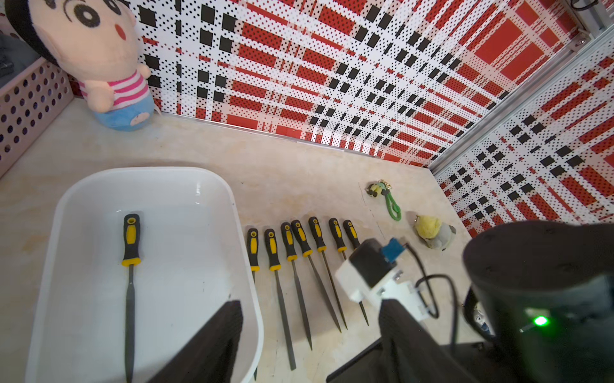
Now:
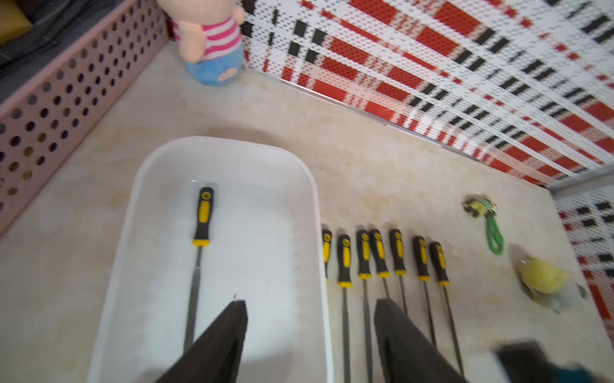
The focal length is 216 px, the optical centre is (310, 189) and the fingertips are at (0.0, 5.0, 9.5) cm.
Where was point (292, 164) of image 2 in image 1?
[209, 178]
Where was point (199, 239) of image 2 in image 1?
[128, 259]
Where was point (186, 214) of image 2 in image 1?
[113, 241]
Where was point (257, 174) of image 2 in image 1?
[179, 195]
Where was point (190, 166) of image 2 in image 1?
[109, 198]
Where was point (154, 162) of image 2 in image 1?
[71, 197]
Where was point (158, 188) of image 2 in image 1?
[79, 220]
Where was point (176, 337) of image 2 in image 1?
[116, 349]
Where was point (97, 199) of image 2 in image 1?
[10, 246]
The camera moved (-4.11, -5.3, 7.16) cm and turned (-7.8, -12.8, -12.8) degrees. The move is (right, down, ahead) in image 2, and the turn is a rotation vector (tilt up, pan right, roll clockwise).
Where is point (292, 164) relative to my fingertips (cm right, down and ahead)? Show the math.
In image 1: (209, 178)
Lens distortion: small
Without the rotation = (209, 178) rotated by (7.8, 12.8, 12.8) degrees = (269, 134)
Disparity in y = 134 − 164 = -30 px
Pixels from centre = 134 − 189 = -55 px
Depth = (focal length × move down − pixels from centre × move ahead) ÷ disparity = (216 × (-5.3) − (-55) × 7.16) ÷ (-30) = (-1144.8 − (-393.8)) ÷ (-30) = -751 ÷ (-30) = 25.0 cm
Right of the camera ≈ -2.0 cm
Down from the camera ≈ -2.7 cm
From the fingertips = (right, down, depth) − fingertips = (-2.0, -2.7, 25.0) − (0.0, 5.0, 9.5) = (-2.0, -7.7, 15.5) cm
Between the fingers? no
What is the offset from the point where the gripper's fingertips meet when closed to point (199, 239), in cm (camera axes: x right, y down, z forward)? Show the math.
In image 1: (128, 259)
Lens distortion: small
Without the rotation = (128, 259) rotated by (7.8, 12.8, 12.8) degrees = (195, 190)
Disparity in y = 190 − 239 = -49 px
Pixels from centre = 190 − 189 = 1 px
Depth = (focal length × move down − pixels from centre × move ahead) ÷ disparity = (216 × (-5.3) − 1 × 7.16) ÷ (-49) = (-1144.8 − 7.16) ÷ (-49) = -1151.96 ÷ (-49) = 23.5 cm
Right of the camera ≈ -12.1 cm
Down from the camera ≈ 5.1 cm
From the fingertips = (right, down, depth) − fingertips = (-12.1, 5.1, 23.5) − (0.0, 5.0, 9.5) = (-12.1, 0.1, 14.0) cm
Between the fingers? no
